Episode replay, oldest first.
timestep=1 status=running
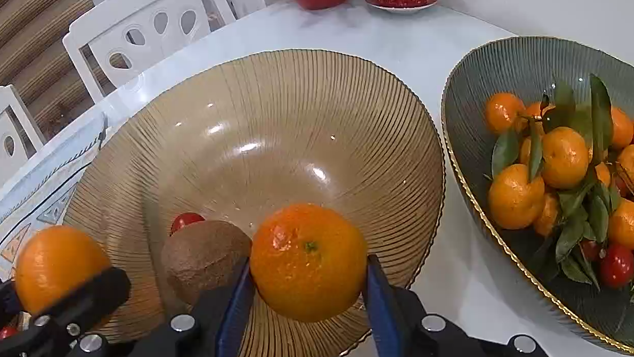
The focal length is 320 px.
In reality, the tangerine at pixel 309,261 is four centimetres wide.
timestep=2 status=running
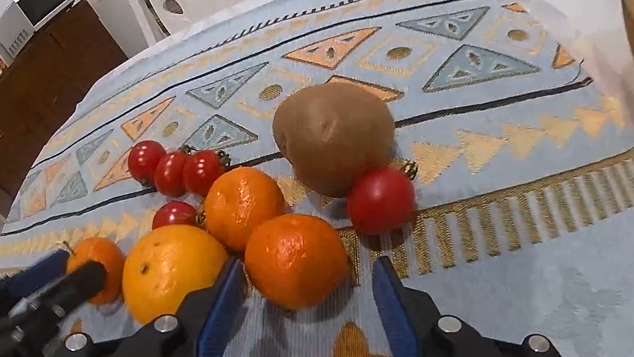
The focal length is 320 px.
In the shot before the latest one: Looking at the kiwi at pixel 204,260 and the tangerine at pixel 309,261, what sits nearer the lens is the tangerine.
